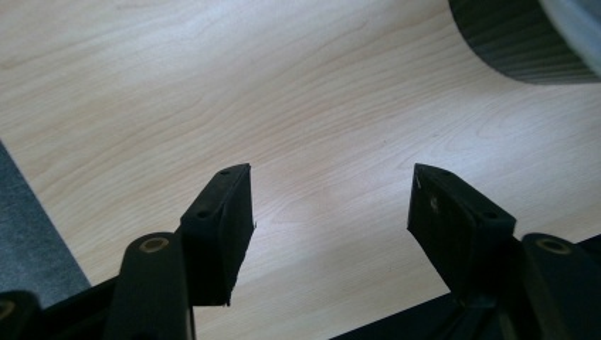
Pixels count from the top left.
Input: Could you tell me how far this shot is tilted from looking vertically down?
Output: 10 deg
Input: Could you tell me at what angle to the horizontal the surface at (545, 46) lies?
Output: 81 deg
